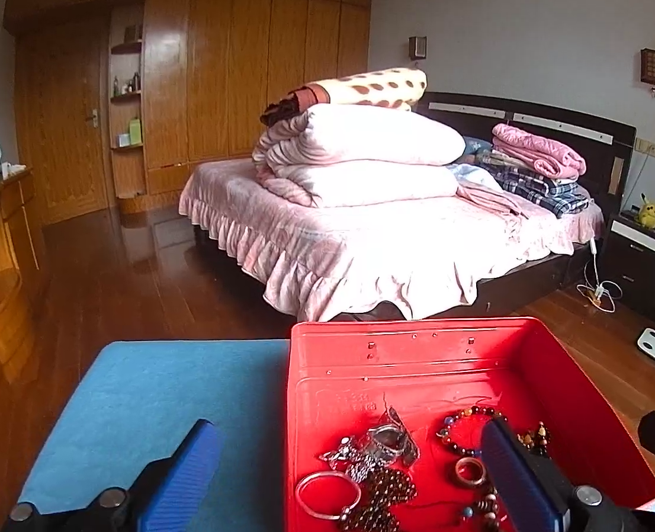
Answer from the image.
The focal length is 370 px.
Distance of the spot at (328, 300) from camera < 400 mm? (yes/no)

No

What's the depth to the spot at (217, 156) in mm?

3154 mm

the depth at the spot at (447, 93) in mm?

2753 mm

